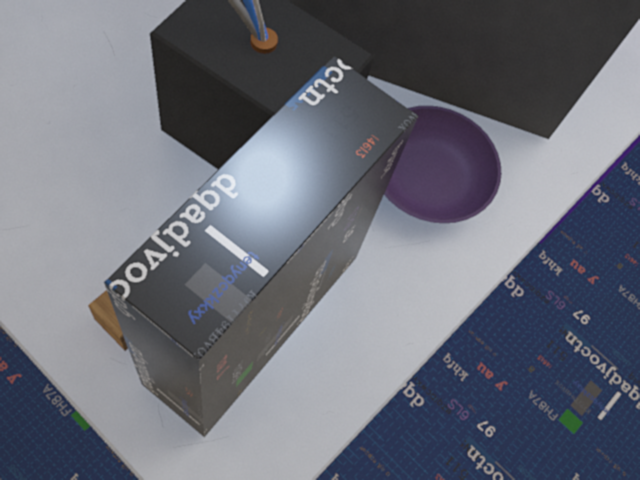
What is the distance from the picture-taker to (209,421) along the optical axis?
48.4cm

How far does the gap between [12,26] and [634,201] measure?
147.2 centimetres

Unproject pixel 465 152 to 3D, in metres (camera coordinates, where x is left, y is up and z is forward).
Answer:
(-0.120, 0.072, 0.628)

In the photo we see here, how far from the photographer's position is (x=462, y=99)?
0.643 m

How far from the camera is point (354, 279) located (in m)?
0.576

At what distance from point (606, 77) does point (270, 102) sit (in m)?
0.360

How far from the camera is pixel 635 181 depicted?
175.4 cm

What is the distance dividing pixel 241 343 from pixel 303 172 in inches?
3.77

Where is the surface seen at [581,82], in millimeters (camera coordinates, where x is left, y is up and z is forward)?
(-201, 121, 582)

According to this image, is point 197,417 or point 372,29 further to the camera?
point 372,29

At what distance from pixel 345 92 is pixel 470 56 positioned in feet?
0.748

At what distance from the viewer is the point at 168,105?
564 mm

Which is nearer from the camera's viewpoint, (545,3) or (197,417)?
(197,417)

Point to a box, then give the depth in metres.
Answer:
(258, 244), 0.362 metres

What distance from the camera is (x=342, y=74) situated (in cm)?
40.9

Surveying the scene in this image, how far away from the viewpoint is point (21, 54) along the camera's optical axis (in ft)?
2.037

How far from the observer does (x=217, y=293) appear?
1.145ft

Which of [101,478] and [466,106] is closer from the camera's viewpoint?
[466,106]
